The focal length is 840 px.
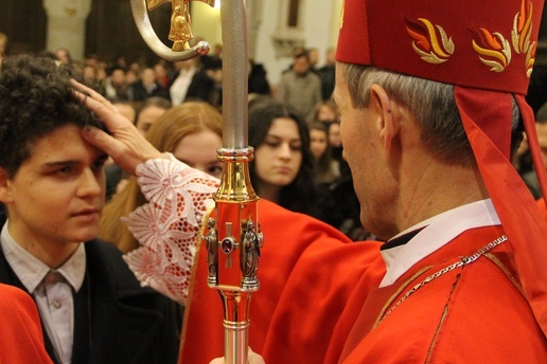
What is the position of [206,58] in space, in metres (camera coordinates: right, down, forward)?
(-0.93, -1.71, 11.58)

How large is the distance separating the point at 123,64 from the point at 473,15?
1478cm

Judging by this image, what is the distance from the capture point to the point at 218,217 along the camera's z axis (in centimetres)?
149

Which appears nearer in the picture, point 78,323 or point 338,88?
point 338,88

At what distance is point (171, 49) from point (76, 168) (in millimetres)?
698

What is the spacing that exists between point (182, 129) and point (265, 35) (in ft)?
38.7

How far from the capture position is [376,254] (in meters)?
2.05

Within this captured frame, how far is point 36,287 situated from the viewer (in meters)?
2.12

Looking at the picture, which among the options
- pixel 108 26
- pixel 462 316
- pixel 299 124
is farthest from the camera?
pixel 108 26

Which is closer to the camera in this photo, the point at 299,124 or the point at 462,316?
the point at 462,316

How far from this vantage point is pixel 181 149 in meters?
3.19

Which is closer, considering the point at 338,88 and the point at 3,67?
the point at 338,88

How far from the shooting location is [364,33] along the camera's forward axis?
1.47 metres

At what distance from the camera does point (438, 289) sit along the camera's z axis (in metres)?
1.35

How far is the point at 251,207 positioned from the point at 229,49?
0.93 feet

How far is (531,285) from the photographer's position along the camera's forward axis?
1.28 m

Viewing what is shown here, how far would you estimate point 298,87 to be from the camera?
10.8m

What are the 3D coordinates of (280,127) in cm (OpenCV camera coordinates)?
(3, -27, 417)

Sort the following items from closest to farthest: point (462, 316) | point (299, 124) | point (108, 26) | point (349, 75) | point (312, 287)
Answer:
1. point (462, 316)
2. point (349, 75)
3. point (312, 287)
4. point (299, 124)
5. point (108, 26)

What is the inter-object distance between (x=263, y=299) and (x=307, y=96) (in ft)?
28.8

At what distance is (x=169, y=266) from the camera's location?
2219 mm

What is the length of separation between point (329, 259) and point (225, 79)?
2.46 feet

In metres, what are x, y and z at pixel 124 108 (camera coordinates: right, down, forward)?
(-0.93, -0.46, 5.23)
